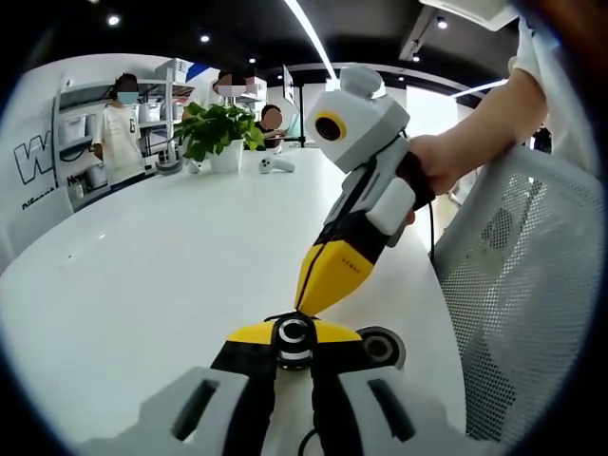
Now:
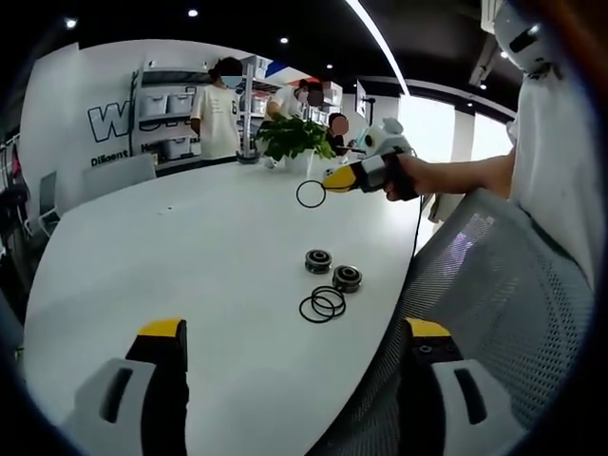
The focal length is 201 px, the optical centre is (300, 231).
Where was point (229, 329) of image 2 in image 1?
out of view
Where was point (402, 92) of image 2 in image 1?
[328, 77]
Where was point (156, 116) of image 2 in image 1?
[75, 141]
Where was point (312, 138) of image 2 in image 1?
[238, 125]
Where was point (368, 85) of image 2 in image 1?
[293, 75]
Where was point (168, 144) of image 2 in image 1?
[92, 172]
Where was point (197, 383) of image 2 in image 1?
out of view
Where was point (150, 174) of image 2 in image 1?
[69, 211]
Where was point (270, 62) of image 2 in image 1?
[191, 64]
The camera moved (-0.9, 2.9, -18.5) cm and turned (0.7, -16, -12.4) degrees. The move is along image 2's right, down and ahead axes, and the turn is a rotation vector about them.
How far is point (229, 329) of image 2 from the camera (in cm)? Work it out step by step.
Match in image 1: out of view, so can't triangulate
Depth by eye: about 19.6 cm
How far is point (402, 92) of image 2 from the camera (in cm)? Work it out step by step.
Match in image 1: (328, 77)
Lens distortion: too large to triangulate
Depth by eye: about 402.6 cm
